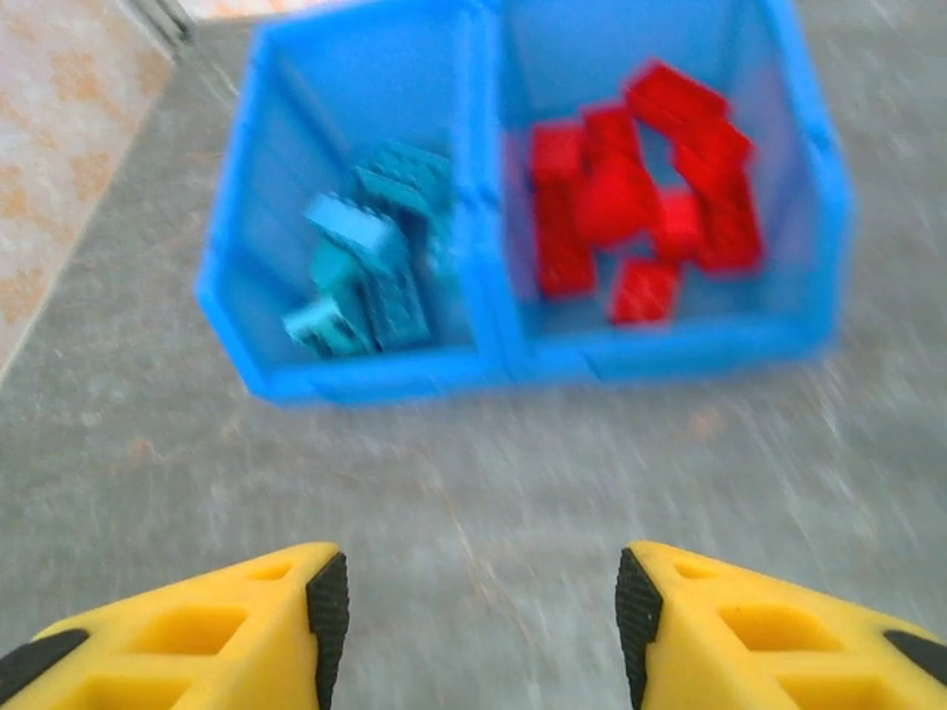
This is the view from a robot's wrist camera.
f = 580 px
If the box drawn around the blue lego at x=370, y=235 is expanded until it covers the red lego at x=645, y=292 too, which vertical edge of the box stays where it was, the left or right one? Left
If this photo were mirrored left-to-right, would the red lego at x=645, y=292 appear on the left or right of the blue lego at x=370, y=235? Left
